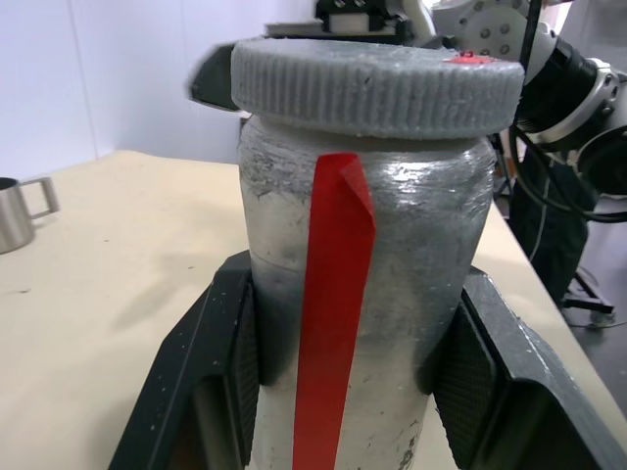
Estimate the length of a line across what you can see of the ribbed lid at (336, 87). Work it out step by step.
Physical span ≈ 4.6 cm
Edges: (232, 81), (518, 100)
Span in pixels = √((518 - 232)² + (100 - 81)²) = 287 px
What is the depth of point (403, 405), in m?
0.076
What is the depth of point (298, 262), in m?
0.063
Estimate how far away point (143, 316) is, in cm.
33.6
